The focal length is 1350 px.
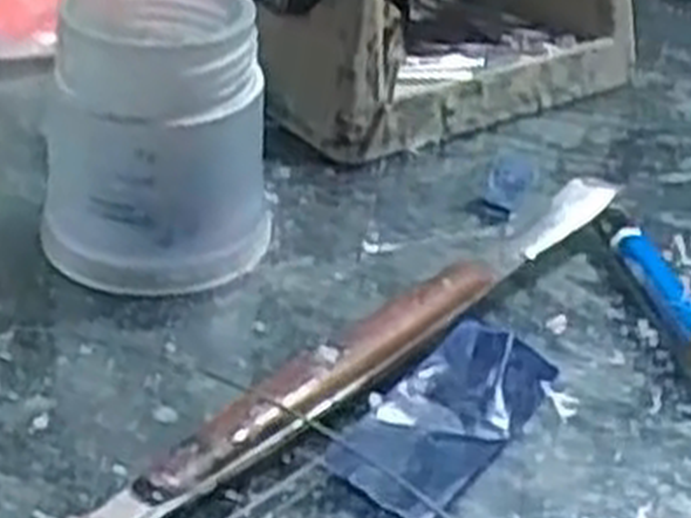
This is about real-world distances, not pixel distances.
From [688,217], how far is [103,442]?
143 millimetres

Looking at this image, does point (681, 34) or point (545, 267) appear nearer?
point (545, 267)

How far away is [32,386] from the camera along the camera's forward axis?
0.239 meters

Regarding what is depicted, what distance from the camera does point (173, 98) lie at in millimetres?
244

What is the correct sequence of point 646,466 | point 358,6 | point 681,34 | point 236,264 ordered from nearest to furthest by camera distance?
point 646,466, point 236,264, point 358,6, point 681,34

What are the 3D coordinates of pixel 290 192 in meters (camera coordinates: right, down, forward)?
(-0.012, -0.015, 0.298)

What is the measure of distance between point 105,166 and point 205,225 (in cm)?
2.3

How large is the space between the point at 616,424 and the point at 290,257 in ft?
0.248

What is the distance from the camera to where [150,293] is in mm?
262

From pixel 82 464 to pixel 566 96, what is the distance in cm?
17.5

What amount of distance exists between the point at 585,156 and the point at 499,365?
0.320 ft

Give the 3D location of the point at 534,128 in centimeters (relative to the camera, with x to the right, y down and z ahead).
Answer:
(4.7, -3.3, 33.4)

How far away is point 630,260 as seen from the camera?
0.272 m

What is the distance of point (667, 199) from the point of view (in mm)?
309

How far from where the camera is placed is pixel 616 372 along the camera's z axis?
251 mm

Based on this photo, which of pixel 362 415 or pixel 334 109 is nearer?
pixel 362 415

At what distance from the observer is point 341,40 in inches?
12.01

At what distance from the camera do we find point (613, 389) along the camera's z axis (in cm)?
24.7

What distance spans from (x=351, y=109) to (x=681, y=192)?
80 mm

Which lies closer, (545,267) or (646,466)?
(646,466)

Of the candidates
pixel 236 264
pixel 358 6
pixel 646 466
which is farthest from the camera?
pixel 358 6

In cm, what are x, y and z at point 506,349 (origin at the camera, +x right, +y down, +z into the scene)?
(2.9, 1.6, 24.5)

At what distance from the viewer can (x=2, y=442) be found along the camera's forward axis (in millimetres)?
228
